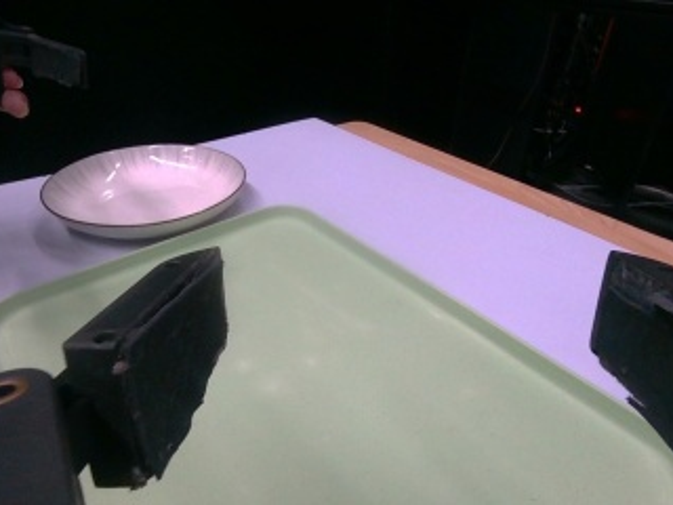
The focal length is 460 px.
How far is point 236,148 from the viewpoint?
608 mm

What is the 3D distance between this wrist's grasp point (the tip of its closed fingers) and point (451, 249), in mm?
315

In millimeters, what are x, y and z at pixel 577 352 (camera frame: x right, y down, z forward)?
(166, 69, 305)

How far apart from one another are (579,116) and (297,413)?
2137 millimetres

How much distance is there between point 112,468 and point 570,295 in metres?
0.36

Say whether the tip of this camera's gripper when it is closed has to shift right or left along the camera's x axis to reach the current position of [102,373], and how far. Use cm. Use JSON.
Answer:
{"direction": "left", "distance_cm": 4.9}

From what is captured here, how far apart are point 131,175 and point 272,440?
0.37 m

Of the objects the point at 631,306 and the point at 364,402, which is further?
the point at 364,402

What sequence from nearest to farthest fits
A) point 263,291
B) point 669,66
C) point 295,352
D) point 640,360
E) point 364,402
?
point 640,360 < point 364,402 < point 295,352 < point 263,291 < point 669,66

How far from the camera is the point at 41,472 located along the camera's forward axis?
0.168 feet

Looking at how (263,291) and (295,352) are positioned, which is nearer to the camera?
(295,352)

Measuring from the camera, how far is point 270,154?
1.946 ft

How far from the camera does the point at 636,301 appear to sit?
72mm

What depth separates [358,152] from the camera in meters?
0.61

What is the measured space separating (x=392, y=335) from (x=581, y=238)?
24.6 cm

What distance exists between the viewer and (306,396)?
272 mm

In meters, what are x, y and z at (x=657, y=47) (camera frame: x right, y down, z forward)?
(1.251, -0.801, 1.698)

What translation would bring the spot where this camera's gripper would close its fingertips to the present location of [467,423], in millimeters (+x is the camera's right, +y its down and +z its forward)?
(60, 91, 144)

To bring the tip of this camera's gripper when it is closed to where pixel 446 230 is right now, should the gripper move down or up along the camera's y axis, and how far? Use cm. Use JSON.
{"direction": "up", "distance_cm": 2.8}

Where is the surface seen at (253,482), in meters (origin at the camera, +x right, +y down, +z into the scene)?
(-0.041, 0.114, 0.227)

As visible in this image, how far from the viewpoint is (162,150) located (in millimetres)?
526

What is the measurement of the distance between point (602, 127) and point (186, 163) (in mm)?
1994

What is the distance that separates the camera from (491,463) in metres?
0.23

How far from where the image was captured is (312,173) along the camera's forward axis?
0.55 m

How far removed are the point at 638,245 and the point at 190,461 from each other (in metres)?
0.46

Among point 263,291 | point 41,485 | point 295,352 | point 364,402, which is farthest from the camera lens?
point 263,291

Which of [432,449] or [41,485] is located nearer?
[41,485]
